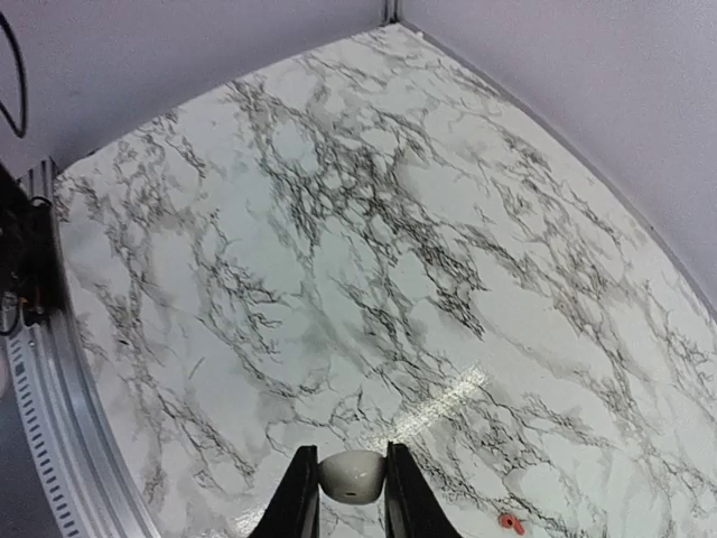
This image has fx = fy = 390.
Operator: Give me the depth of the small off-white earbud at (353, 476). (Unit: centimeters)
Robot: 8.4 centimeters
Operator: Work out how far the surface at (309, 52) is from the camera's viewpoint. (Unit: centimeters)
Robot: 61.3 centimeters
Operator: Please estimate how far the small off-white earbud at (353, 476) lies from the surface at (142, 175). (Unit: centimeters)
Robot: 52.8 centimeters
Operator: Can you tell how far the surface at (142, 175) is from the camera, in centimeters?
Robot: 48.5 centimeters
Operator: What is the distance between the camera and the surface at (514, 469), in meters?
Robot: 0.315 meters
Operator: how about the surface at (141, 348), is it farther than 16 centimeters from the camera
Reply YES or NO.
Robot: YES
